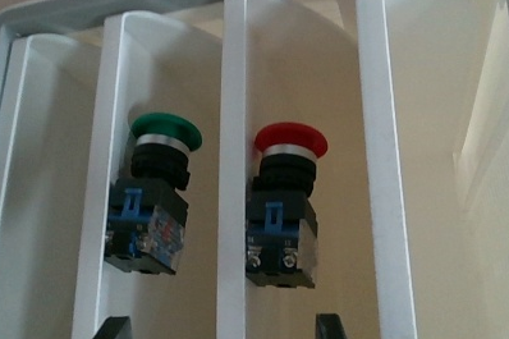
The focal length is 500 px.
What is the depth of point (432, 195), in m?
0.467
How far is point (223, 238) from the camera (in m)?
0.215
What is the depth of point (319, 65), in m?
0.306
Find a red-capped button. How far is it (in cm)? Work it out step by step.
Position in the image: (305, 136)
Endpoints: (258, 135), (326, 142)
Apparent size = sqrt((326 - 258)^2 + (142 - 135)^2) = 68 px
Actual size ≈ 3.5 cm
Distance = focal length * actual size / apparent size = 500 * 3.5 / 68 = 25.7 cm
